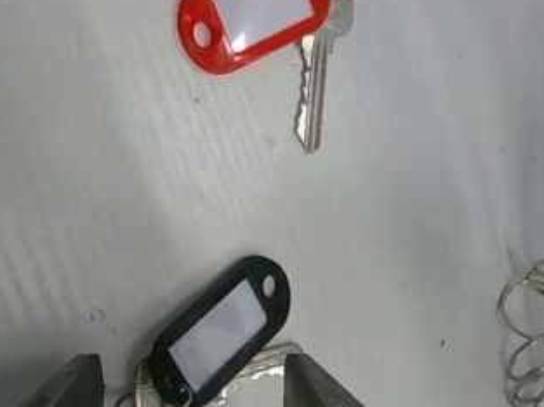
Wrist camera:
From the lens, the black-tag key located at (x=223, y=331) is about 0.165 m away.
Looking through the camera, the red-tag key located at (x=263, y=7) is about 0.176 m away.
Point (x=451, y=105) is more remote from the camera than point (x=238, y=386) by 0.059 m.
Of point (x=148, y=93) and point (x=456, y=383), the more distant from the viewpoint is point (x=456, y=383).
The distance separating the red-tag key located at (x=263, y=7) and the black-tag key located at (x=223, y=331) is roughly 0.081 m.
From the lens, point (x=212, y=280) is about 0.166 m away.
